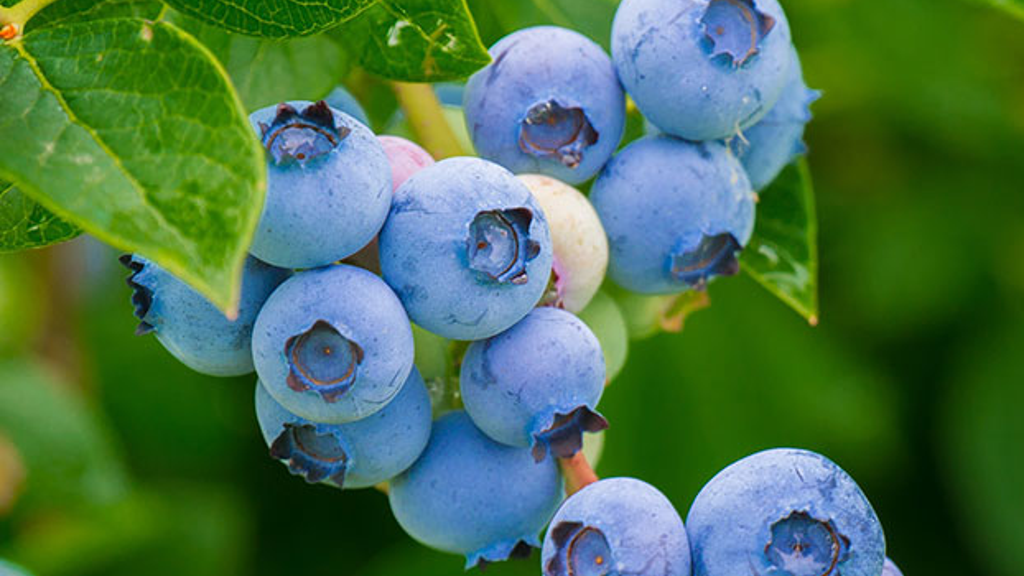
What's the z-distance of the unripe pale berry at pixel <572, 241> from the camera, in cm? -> 19.1 cm.
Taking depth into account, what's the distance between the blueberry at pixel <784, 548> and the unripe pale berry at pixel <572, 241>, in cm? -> 3.7 cm.
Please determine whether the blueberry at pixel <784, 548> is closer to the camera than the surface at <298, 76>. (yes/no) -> Yes.
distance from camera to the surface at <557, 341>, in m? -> 0.183 m.
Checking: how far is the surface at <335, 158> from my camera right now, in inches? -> 6.8 in.
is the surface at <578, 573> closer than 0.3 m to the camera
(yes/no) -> Yes.
